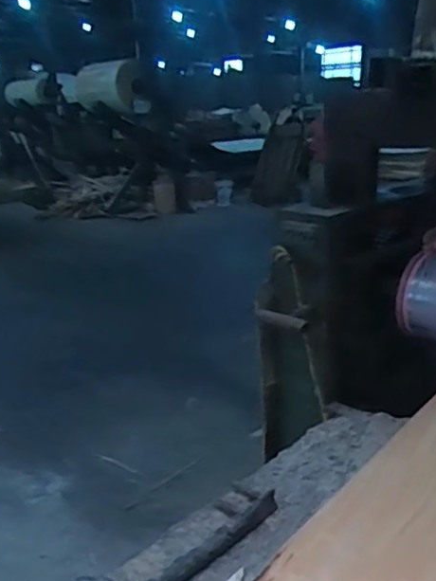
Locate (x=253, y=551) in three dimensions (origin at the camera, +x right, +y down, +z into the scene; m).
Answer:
(0.060, 0.437, 0.973)

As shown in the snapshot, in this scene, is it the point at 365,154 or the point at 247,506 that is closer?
the point at 247,506

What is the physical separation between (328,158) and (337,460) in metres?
0.660

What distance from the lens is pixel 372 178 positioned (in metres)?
1.390

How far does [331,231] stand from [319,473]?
52.4 centimetres

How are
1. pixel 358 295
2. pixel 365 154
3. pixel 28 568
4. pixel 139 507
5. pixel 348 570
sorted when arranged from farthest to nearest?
1. pixel 139 507
2. pixel 28 568
3. pixel 358 295
4. pixel 365 154
5. pixel 348 570

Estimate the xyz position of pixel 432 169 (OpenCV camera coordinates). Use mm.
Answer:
(605, -342, 1660)

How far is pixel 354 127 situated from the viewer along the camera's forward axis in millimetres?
1326

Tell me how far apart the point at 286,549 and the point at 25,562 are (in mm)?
1413

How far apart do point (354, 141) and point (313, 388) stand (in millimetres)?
566

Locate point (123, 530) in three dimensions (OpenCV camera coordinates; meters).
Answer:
(-0.348, 0.886, 2.171)

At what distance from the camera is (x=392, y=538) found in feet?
2.899

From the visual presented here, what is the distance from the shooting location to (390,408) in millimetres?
1543

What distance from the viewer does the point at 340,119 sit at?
1.318m

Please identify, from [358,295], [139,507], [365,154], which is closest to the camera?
[365,154]

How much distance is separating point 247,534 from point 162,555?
0.149 m

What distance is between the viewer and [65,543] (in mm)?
2054

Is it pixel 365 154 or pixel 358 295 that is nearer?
pixel 365 154

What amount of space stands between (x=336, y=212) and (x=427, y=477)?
624 millimetres

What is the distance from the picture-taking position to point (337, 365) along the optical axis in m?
1.525

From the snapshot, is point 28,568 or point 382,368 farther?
point 28,568

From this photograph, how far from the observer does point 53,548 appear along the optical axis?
203.4 cm

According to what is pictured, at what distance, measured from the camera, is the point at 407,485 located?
99.8 centimetres
